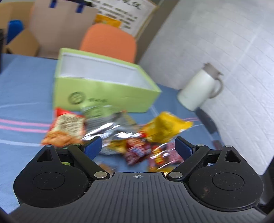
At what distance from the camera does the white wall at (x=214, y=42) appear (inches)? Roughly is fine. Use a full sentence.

Relative to the camera, the white wall at (x=214, y=42) sits at a depth of 25 inches.

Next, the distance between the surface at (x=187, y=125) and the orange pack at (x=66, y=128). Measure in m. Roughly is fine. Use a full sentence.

Taking depth into account, the surface at (x=187, y=125) and the orange pack at (x=66, y=128) are 0.25 metres apart.

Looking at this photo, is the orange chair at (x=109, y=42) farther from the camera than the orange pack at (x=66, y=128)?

Yes

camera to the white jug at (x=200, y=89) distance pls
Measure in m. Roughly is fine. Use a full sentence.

Along the camera's viewing axis, the white jug at (x=200, y=89) is 0.58 metres out.

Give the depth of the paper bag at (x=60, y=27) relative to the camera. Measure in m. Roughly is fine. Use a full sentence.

The range from the camera to the paper bag at (x=60, y=27) is 0.54 metres.

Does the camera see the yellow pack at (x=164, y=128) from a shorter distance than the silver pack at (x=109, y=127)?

No

